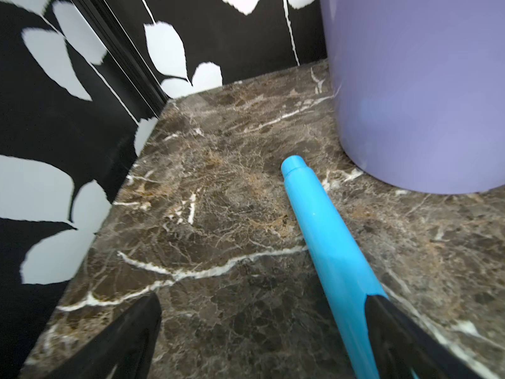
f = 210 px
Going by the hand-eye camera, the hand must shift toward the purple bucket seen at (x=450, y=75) up.
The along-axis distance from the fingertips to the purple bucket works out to 58mm.
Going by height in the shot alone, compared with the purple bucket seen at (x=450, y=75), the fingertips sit lower.
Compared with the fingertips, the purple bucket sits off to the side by 97mm to the right.
